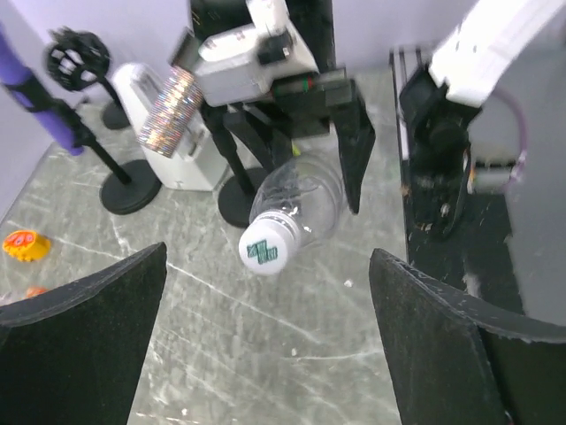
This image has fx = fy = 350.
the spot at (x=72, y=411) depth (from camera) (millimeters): 84
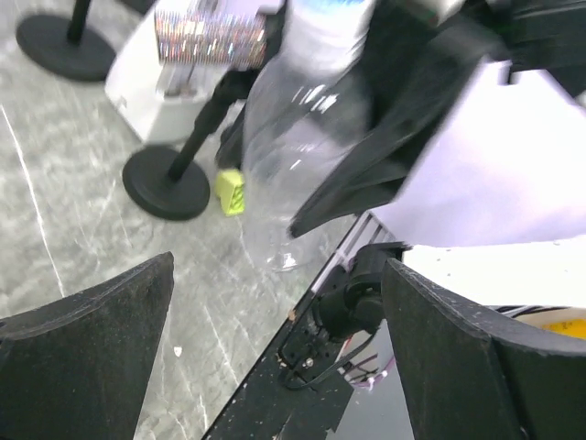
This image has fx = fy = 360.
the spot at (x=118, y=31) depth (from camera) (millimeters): 552
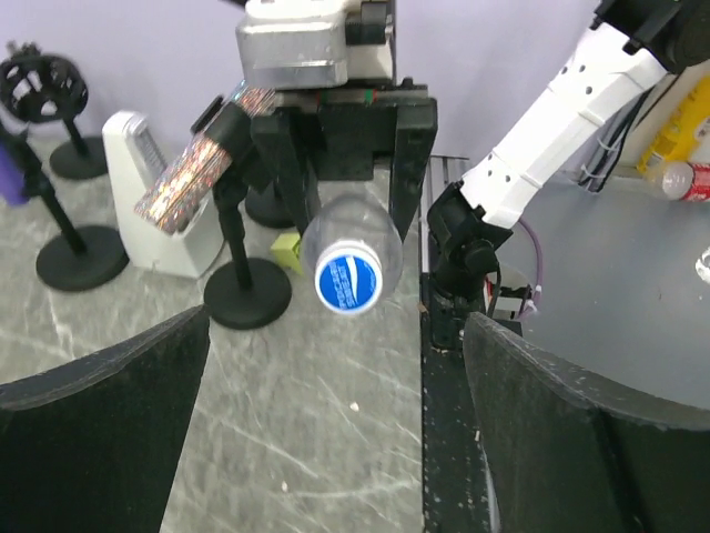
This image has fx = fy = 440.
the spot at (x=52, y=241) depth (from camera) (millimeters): 582
